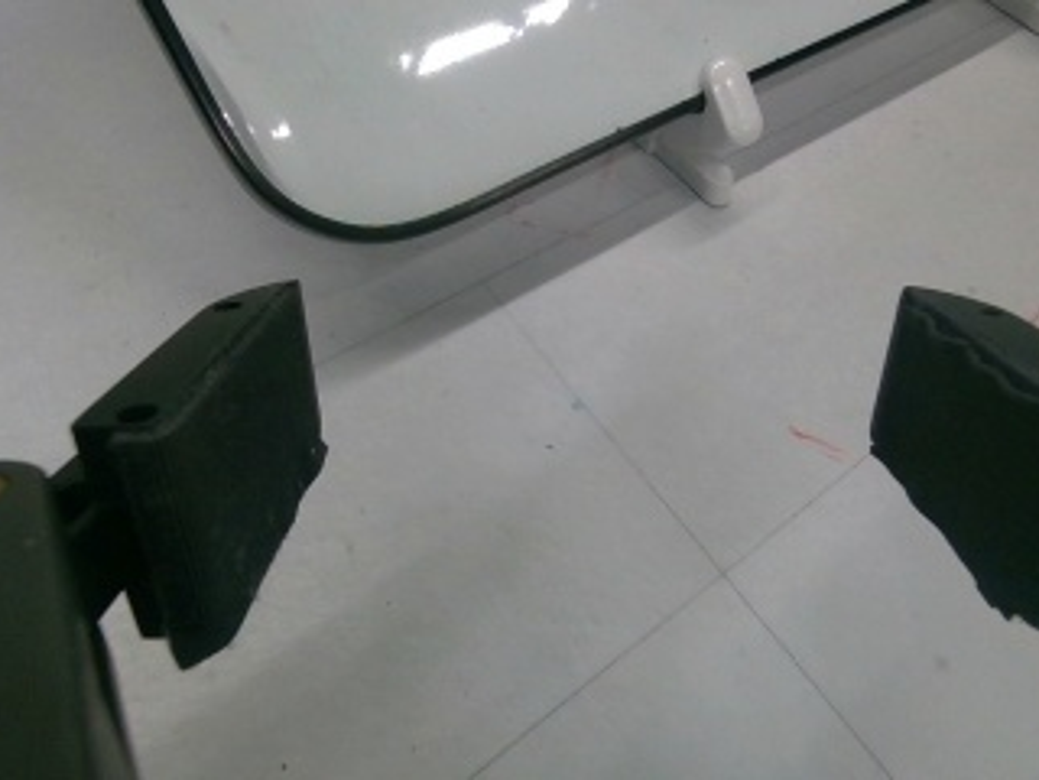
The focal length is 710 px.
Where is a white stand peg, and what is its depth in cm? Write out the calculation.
Location: (696, 144)
Edge pixels: (681, 178), (752, 92)
Size in pixels = sqrt((752 - 681)^2 + (178 - 92)^2) = 112 px
True size ≈ 3.1 cm
Distance = focal length * true size / size in pixels = 710 * 3.1 / 112 = 19.7 cm
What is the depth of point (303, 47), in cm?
13.5
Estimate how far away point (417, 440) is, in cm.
15.5
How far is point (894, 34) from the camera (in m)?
0.25
